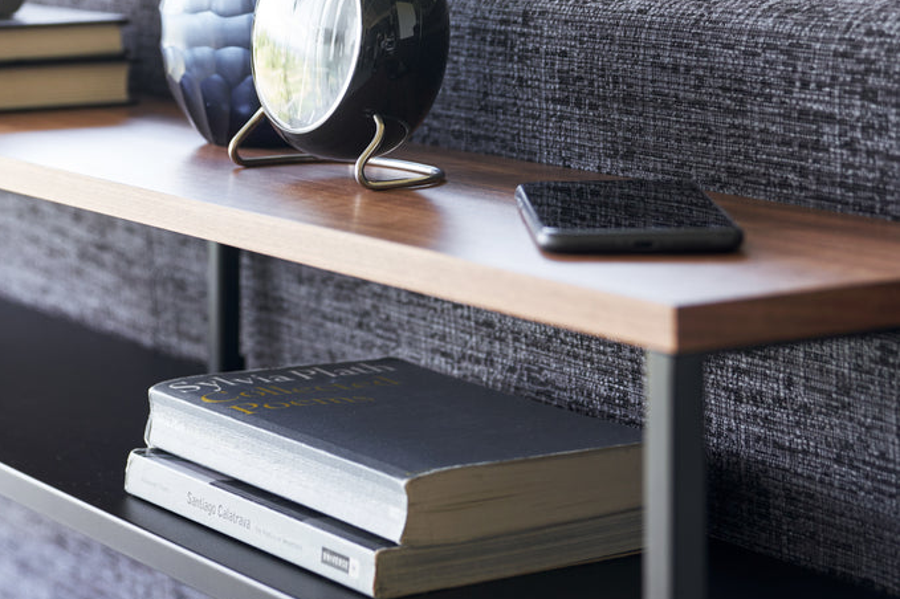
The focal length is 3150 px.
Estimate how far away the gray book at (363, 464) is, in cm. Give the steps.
Opposite edges: (160, 383), (612, 514)
True size across the line of sight ≈ 20.4 cm
Apparent size = √((612 - 160)² + (514 - 383)²) = 471 px
Depth = focal length · true size / apparent size = 3150 · 20.4 / 471 = 136.4 cm
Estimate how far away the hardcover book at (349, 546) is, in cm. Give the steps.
Opposite edges: (125, 491), (637, 553)
True size across the line of sight ≈ 22.3 cm
Apparent size = √((637 - 125)² + (553 - 491)²) = 516 px
Depth = focal length · true size / apparent size = 3150 · 22.3 / 516 = 136.1 cm
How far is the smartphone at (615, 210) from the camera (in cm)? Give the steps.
Opposite edges: (521, 215), (729, 216)
True size across the line of sight ≈ 8.2 cm
Apparent size = √((729 - 521)² + (216 - 215)²) = 208 px
Depth = focal length · true size / apparent size = 3150 · 8.2 / 208 = 124.2 cm
